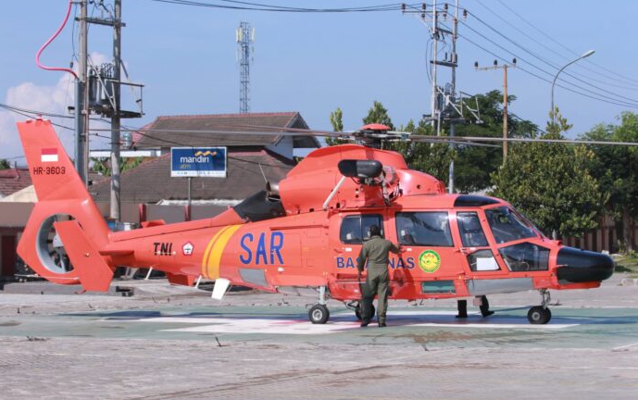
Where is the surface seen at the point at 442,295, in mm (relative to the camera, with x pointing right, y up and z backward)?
(2337, -1819, -17361)

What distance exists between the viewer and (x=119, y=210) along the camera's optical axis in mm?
39996

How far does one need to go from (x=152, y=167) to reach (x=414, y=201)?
4238 cm

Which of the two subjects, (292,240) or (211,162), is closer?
(292,240)

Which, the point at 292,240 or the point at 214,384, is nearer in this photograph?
the point at 214,384

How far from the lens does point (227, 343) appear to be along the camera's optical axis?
589 inches

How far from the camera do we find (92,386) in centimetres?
1040

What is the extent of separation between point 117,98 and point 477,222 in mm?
25372

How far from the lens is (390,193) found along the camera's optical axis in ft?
58.5

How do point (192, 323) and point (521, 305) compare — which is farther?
point (521, 305)

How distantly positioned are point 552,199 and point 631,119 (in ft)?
114

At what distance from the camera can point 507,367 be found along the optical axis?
11267 millimetres

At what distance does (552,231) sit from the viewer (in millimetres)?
46443

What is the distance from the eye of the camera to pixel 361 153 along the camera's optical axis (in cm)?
1791

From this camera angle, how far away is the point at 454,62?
61.0 metres

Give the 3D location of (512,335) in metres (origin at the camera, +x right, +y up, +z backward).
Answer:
(3.20, -2.24, -15.13)

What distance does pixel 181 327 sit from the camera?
18.1 metres

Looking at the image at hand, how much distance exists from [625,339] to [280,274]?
7092 millimetres

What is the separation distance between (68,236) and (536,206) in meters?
30.5

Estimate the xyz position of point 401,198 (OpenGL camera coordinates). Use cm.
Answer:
(161, 3, -1784)

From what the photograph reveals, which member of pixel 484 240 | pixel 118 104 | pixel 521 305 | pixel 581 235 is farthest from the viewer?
pixel 581 235

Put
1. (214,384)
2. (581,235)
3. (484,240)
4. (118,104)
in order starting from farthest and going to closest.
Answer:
1. (581,235)
2. (118,104)
3. (484,240)
4. (214,384)

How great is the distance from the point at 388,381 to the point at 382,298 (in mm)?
6703
